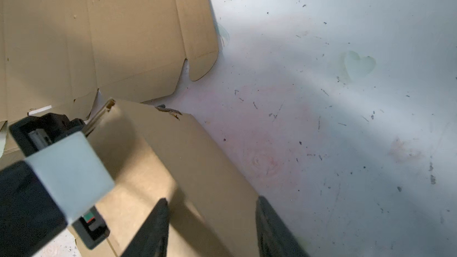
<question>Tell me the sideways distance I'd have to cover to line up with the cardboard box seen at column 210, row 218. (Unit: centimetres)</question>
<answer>right by 0.1</answer>
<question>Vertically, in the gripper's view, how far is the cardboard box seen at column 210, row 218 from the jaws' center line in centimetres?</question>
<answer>down by 0.7</answer>
